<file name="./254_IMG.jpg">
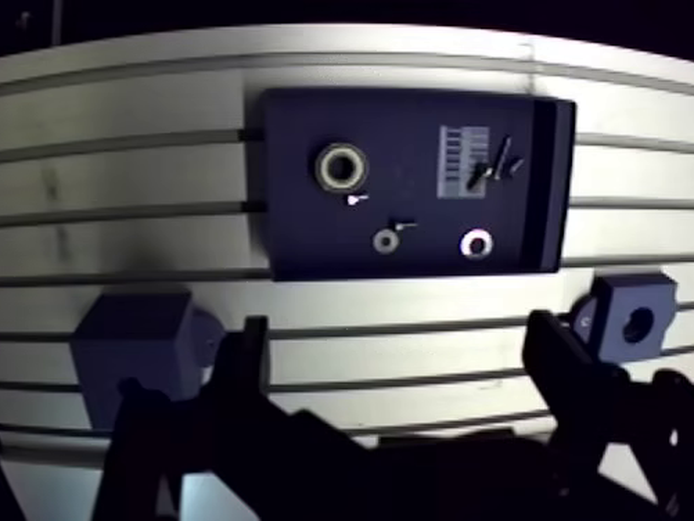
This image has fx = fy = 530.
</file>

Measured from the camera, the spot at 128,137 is 0.33 metres away.
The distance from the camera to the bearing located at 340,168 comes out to 0.35 metres.
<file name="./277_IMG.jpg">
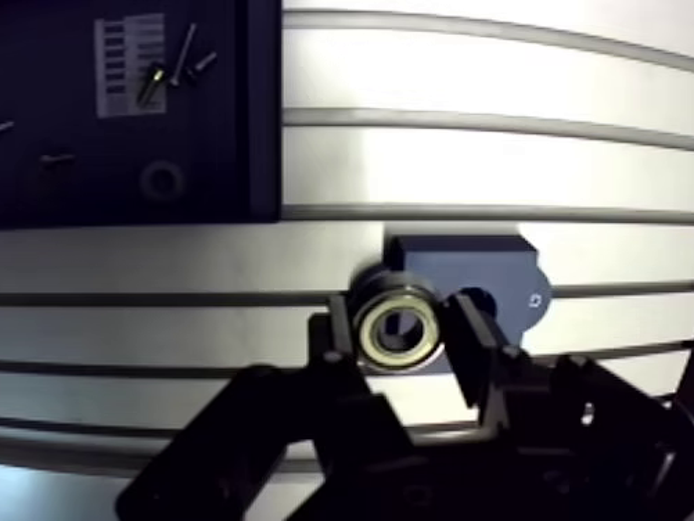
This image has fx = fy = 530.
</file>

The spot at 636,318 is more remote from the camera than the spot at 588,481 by 0.24 metres.
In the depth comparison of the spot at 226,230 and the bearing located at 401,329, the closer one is the bearing located at 401,329.
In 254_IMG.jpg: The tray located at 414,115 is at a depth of 0.34 metres.
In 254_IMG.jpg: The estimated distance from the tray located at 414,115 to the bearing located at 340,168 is 0.06 metres.
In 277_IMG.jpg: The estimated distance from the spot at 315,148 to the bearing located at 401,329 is 0.11 metres.
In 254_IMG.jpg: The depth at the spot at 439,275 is 0.38 metres.
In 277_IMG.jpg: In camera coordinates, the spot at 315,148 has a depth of 0.26 metres.
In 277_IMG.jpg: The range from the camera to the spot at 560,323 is 0.32 metres.
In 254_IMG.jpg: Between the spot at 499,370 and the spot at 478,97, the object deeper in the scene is the spot at 499,370.
